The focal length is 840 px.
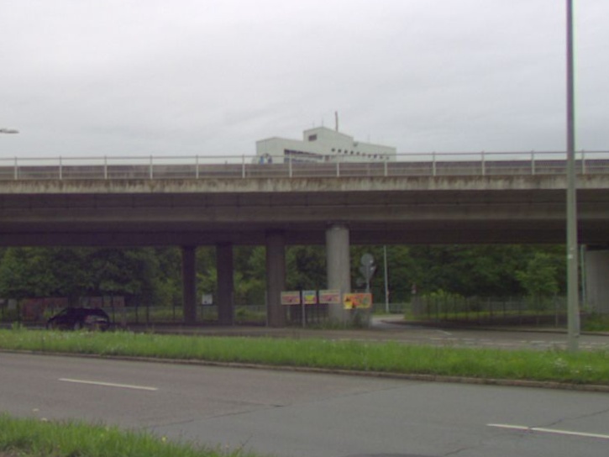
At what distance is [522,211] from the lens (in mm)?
47796

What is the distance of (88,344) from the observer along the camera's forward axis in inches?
906

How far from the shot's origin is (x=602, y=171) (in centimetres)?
4621

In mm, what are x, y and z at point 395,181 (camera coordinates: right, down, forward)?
(4121, -2177, 43241)

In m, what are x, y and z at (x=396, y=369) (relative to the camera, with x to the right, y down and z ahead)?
(1.60, 2.51, 16.11)

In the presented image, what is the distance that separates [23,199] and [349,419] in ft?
115

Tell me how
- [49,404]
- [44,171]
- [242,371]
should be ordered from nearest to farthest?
[49,404] → [242,371] → [44,171]

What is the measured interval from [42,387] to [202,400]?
3.64 m

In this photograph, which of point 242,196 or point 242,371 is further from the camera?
point 242,196

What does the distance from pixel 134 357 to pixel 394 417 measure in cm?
1087

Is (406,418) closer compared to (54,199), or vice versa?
(406,418)

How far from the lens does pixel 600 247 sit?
7576cm

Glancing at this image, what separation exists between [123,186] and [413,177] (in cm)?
1409

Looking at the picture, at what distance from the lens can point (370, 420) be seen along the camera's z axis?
11.0m

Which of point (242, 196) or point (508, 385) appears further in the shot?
point (242, 196)

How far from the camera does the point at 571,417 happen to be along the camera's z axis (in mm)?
11056

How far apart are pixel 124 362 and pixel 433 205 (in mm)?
27673

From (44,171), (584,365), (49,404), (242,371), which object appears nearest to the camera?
(49,404)

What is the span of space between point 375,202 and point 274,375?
3027 cm

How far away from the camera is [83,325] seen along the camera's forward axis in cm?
2514

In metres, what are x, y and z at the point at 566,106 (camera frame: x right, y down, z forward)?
(4.55, -2.11, 16.94)

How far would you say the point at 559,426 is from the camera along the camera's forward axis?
1034cm

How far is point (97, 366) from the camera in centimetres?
1973
